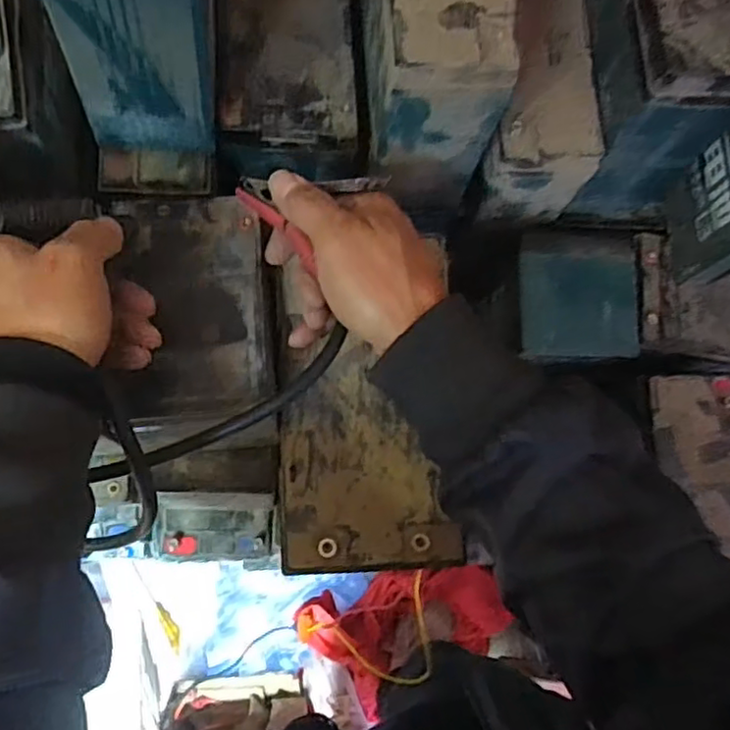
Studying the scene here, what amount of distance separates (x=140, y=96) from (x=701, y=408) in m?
0.44

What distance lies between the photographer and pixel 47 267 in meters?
0.31

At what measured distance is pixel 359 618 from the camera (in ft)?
4.15

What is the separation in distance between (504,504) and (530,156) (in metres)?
0.24

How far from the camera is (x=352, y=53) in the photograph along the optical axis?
18.36 inches

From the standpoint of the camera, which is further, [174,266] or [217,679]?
[217,679]

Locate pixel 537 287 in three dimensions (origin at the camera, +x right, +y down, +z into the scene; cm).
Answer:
(13.2, -5.9, 50.0)

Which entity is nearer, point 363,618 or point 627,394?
point 627,394

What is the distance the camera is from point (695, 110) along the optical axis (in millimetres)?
416

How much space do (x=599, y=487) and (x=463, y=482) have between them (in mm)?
68

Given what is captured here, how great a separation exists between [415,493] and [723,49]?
0.32 meters

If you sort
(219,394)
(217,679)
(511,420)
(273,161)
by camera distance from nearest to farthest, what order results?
(511,420), (219,394), (273,161), (217,679)

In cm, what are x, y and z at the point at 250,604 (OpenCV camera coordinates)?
(-22.5, 47.4, 126.7)

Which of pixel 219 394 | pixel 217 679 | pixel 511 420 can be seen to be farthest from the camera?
pixel 217 679

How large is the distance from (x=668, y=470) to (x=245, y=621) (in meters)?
1.00

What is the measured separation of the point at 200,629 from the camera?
1306 mm

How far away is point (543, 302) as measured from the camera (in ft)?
1.64

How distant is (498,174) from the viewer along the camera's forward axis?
454mm

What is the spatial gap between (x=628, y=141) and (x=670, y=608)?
300 millimetres

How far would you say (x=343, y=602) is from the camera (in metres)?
1.27

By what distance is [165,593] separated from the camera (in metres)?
1.34

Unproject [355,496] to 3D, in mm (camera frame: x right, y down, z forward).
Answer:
(-6, 84, 411)
